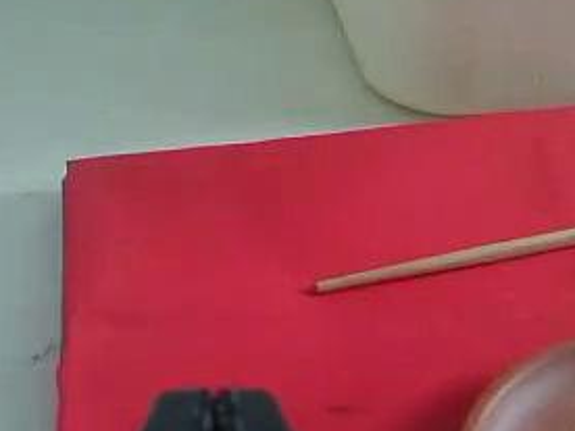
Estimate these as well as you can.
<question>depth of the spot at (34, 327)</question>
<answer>37 centimetres</answer>
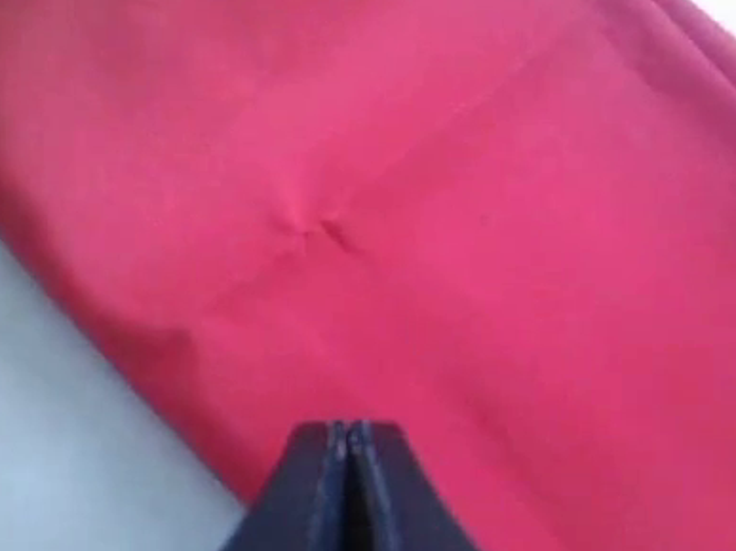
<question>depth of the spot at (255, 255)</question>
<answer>37 centimetres</answer>
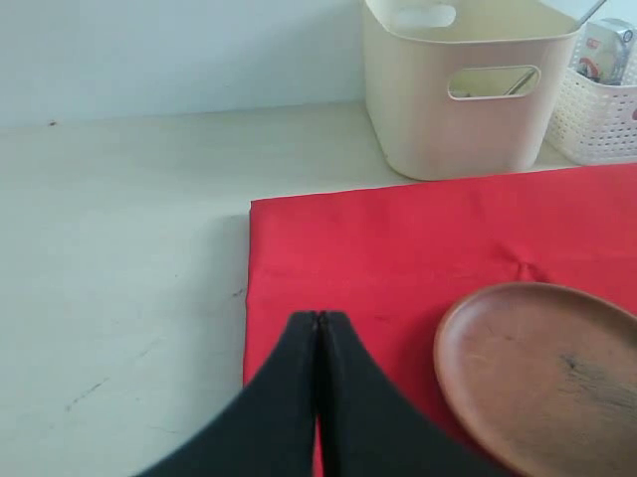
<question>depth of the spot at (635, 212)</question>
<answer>42 centimetres</answer>
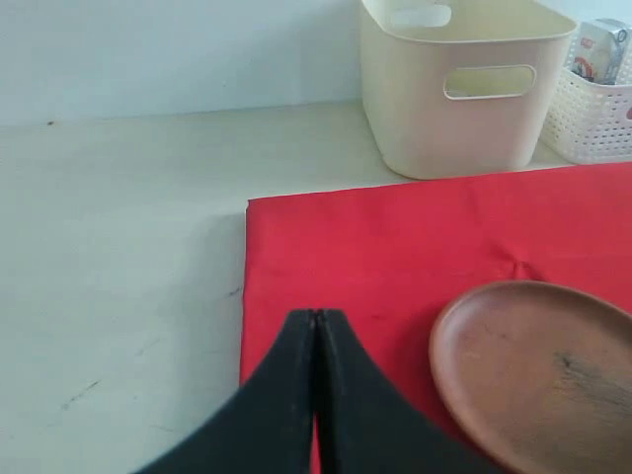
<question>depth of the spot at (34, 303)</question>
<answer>36 centimetres</answer>
